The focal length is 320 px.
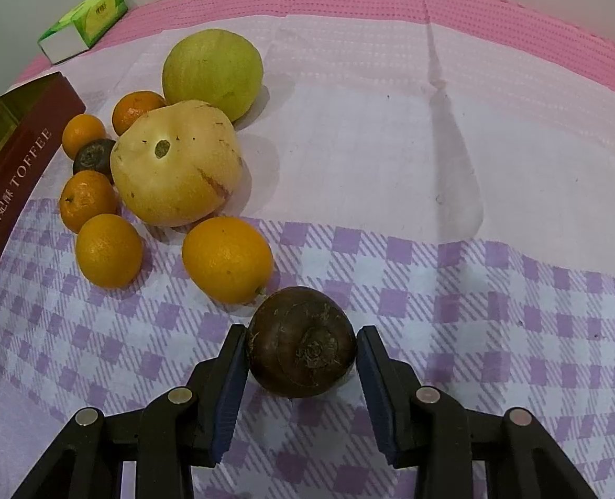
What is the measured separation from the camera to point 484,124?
177 millimetres

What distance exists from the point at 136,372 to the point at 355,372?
10.2 centimetres

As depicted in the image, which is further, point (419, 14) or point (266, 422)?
point (419, 14)

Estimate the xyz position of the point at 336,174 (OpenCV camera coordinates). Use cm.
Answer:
(1.6, -4.0, 16.9)

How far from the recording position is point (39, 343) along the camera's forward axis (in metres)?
0.14

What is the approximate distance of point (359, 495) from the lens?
10.2cm

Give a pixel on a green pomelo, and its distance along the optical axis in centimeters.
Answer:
[212,72], 15.5 centimeters

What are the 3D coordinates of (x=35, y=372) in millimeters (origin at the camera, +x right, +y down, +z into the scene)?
(-162, 73, 132)

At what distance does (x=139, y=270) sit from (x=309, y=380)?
0.10 metres

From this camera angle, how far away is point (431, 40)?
0.23 meters

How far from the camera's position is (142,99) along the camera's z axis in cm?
17.6

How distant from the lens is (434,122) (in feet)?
0.59

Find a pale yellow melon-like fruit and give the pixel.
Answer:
[176,161]

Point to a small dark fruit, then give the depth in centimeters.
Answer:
[94, 155], 17.3 centimeters

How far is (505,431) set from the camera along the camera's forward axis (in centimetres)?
5.9

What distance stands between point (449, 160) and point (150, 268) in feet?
0.56

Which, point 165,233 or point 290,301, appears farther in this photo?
point 165,233

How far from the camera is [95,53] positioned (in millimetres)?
308

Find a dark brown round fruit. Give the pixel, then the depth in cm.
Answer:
(302, 341), 10.6 cm

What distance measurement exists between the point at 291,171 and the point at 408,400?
5.22 inches

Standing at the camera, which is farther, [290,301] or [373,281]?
[373,281]
